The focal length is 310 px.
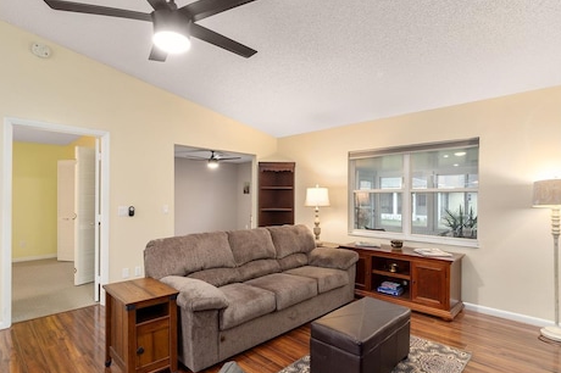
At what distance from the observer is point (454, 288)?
340cm

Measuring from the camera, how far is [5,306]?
3224mm

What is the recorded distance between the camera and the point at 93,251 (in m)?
4.68

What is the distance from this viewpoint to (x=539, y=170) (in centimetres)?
309

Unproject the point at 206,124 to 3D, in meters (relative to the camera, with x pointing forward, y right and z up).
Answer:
(4.81, -1.11, 0.93)

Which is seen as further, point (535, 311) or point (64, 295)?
point (64, 295)

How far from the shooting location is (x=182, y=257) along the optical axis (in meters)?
2.88

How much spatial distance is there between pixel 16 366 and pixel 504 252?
183 inches

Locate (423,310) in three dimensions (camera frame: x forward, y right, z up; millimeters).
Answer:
(3365, 1603, -1385)

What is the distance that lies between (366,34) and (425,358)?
2744mm

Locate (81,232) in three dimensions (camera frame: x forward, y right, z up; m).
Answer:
(4.50, -2.81, -0.66)

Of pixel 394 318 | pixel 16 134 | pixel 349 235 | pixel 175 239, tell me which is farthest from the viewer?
pixel 16 134

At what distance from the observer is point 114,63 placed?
3.84m

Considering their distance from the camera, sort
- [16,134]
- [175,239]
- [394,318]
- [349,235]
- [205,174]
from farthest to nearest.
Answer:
1. [205,174]
2. [16,134]
3. [349,235]
4. [175,239]
5. [394,318]

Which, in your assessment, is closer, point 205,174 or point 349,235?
point 349,235

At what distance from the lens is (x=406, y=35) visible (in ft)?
8.42

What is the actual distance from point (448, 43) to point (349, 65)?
901 mm

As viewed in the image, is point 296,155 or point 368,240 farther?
point 296,155

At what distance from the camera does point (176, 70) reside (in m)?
3.73

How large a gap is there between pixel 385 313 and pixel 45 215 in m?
7.07

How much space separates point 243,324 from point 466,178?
305cm

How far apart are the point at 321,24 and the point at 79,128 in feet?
9.65

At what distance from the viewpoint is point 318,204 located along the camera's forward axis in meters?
4.53
